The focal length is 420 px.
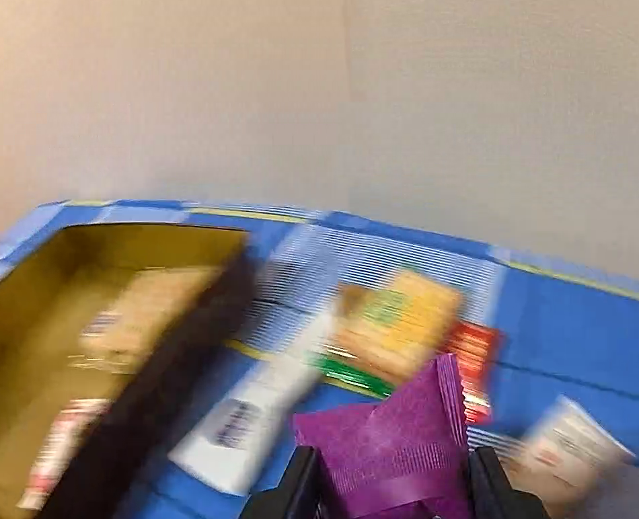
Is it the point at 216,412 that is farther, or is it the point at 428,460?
the point at 216,412

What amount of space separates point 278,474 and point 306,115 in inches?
13.18

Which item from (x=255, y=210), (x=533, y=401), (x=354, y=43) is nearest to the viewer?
(x=533, y=401)

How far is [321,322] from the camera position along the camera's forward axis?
0.829 ft

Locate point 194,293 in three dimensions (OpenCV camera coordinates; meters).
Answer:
(-0.073, 0.017, 0.235)

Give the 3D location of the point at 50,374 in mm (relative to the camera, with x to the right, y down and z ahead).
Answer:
(-218, 75, 270)

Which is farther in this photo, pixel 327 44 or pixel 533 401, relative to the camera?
pixel 327 44

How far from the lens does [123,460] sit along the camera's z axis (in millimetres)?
181

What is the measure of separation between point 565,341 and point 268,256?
9.28 inches

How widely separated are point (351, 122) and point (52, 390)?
343mm

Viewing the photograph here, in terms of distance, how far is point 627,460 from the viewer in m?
0.14

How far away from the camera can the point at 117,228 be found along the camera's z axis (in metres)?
0.37

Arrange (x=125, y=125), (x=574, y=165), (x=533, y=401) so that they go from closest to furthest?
(x=533, y=401)
(x=574, y=165)
(x=125, y=125)

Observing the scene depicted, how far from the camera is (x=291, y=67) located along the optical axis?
1.253ft

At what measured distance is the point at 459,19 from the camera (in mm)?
288

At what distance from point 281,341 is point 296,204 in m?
0.19

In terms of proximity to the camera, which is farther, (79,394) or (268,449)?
(79,394)

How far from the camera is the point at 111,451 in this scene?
6.81 inches

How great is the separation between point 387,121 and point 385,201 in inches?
3.29

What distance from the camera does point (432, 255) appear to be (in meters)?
0.32

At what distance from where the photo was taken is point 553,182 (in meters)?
0.32

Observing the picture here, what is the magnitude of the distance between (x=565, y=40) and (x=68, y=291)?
49.7 cm

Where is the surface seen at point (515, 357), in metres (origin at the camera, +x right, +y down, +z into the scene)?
(0.114, 0.055, 0.218)
